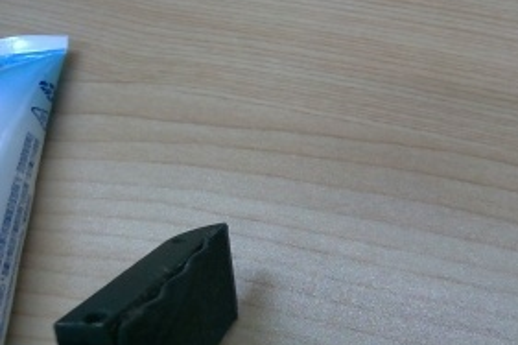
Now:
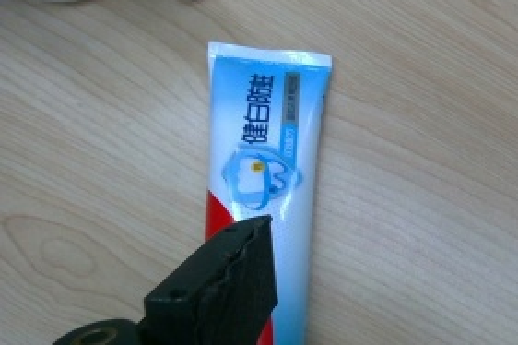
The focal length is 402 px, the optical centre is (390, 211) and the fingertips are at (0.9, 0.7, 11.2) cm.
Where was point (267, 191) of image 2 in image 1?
out of view
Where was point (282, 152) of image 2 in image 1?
out of view
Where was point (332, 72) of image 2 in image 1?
[72, 57]
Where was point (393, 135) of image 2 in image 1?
[178, 112]
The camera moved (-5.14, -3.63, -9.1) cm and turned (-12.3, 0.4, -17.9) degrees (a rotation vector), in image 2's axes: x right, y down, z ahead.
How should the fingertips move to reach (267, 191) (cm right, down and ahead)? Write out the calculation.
In image 1: out of view, so can't triangulate
Depth ~ 16.3 cm
Right of the camera = (x - centre x) * depth / focal length = (267 - 390) * 16.3 / 402 = -5.0 cm
Down from the camera = (y - centre y) * depth / focal length = (191 - 211) * 16.3 / 402 = -0.8 cm
Offset = (right, down, depth) - fingertips = (-5.0, -0.8, 16.3) - (0.9, 0.7, 11.2) = (-5.9, -1.5, 5.1) cm
Between the fingers? no
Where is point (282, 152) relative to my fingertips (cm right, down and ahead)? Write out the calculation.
In image 1: out of view, so can't triangulate
Depth ~ 17.2 cm
Right of the camera = (x - centre x) * depth / focal length = (282 - 390) * 17.2 / 402 = -4.6 cm
Down from the camera = (y - centre y) * depth / focal length = (152 - 211) * 17.2 / 402 = -2.5 cm
Offset = (right, down, depth) - fingertips = (-4.6, -2.5, 17.2) - (0.9, 0.7, 11.2) = (-5.5, -3.2, 6.0) cm
Between the fingers? no
